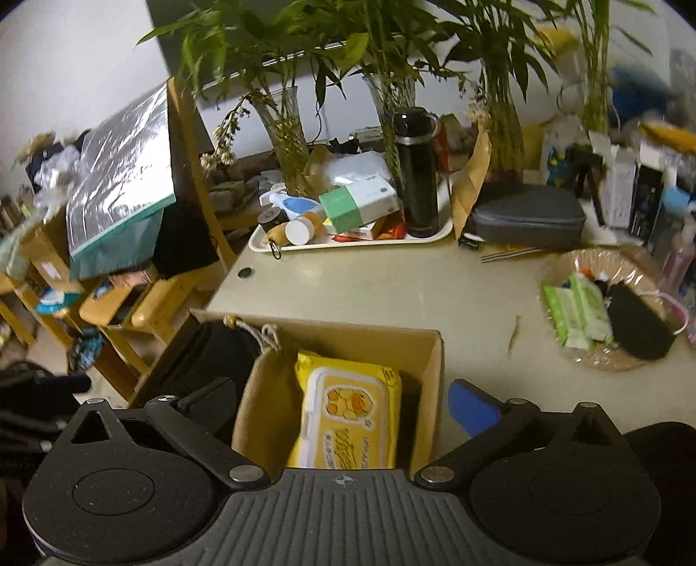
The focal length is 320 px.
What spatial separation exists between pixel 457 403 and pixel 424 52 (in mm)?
733

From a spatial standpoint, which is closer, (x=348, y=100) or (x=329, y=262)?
(x=329, y=262)

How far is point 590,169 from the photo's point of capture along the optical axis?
472 mm

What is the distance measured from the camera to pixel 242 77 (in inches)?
21.71

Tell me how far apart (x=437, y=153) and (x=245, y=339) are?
34.41 inches

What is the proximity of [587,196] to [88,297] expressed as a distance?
1.463 meters

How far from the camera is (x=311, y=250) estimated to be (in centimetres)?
65.2

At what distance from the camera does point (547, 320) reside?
1.319 ft

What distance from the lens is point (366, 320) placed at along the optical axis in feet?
1.629

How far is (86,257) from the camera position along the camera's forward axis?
74.9 centimetres

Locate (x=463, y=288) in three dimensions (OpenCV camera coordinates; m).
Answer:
(0.190, -0.023, 0.497)

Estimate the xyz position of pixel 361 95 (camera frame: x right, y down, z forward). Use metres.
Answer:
(0.063, -0.759, 1.028)

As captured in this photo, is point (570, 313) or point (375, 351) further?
point (570, 313)

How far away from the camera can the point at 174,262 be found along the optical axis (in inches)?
30.09

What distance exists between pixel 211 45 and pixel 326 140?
2.453 ft

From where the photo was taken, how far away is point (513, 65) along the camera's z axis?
52.3 cm

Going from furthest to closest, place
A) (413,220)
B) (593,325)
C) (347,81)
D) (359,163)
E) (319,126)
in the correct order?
(319,126), (347,81), (359,163), (413,220), (593,325)

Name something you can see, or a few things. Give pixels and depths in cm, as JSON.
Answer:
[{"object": "yellow wipes pack", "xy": [348, 414], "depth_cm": 22.1}, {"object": "burlap pouch", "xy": [266, 405], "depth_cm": 21.5}]
